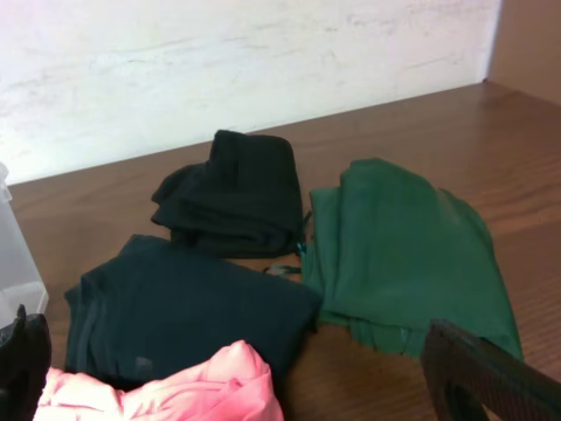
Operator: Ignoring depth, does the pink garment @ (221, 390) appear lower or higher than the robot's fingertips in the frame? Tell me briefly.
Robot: The pink garment @ (221, 390) is lower in the frame.
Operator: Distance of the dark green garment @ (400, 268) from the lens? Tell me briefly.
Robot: Roughly 0.262 meters from the viewpoint.
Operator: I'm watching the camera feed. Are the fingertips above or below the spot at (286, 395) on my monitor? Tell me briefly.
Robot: In the 2D image, the fingertips are above the spot at (286, 395).
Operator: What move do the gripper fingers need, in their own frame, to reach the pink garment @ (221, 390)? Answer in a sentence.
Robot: That's 0.008 meters to the left, 0.105 meters down and 0.075 meters forward.
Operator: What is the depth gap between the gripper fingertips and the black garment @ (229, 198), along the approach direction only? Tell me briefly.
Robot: Around 0.256 meters forward.
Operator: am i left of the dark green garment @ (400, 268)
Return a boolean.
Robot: True
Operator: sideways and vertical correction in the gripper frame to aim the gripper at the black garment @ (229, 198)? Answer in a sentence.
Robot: To center the black garment @ (229, 198) on the tool axis, the gripper moves 0.007 meters to the left and 0.068 meters down.
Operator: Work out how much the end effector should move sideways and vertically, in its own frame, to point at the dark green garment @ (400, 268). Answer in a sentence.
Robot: Aligning the claw with the dark green garment @ (400, 268) in the gripper frame takes 0.114 meters to the right and 0.075 meters down.
